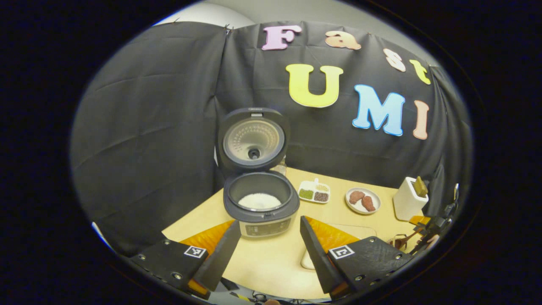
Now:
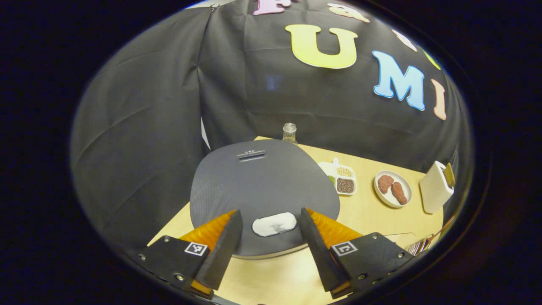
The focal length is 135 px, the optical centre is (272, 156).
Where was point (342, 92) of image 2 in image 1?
[324, 128]
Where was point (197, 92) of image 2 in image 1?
[214, 120]
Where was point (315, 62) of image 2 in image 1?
[305, 102]
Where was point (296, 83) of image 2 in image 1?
[290, 121]
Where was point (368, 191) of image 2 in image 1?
[340, 202]
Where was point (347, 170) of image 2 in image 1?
[324, 187]
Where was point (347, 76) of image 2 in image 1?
[331, 112]
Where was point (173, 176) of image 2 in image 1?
[186, 185]
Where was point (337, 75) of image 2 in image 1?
[323, 111]
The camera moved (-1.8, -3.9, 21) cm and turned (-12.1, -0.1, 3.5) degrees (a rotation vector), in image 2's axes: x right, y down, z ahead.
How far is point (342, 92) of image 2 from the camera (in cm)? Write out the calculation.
Match in image 1: (324, 128)
Lens distortion: too large to triangulate
Estimated depth ≈ 49.5 cm
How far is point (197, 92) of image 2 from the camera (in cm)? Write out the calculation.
Match in image 1: (214, 120)
Lens distortion: too large to triangulate
Estimated depth ≈ 65.8 cm
